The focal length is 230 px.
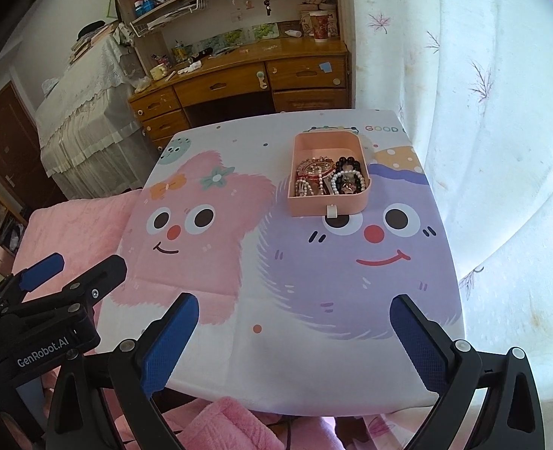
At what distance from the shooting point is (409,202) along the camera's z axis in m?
0.372

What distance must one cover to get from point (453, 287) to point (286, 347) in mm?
276

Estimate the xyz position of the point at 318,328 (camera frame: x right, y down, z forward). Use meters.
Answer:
(0.057, 0.145, 0.300)

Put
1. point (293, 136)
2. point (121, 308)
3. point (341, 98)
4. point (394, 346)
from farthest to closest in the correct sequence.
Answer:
point (341, 98) → point (293, 136) → point (121, 308) → point (394, 346)

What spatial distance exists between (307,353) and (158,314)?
26.4 cm

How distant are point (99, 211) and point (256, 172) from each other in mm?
775

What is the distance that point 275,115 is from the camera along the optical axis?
1.979 feet

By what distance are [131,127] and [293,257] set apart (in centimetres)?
143.9

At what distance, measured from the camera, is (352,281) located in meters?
0.325

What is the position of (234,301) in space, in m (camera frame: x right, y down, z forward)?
(-0.067, 0.119, 0.345)

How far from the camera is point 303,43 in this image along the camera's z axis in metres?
0.887

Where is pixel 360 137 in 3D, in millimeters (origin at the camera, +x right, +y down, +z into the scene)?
(194, -204, 486)

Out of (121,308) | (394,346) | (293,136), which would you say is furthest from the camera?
(293,136)

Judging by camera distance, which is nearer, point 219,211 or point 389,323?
point 389,323

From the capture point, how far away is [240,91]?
97.2 cm

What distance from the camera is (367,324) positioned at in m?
0.287

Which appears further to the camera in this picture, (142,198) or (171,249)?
(142,198)

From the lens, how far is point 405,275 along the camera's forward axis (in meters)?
0.309

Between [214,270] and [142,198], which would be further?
[142,198]

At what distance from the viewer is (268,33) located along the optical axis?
1.116m

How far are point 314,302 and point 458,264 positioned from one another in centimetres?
28.7

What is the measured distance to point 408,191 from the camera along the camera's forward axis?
0.384 meters

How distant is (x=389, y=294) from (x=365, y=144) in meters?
0.333
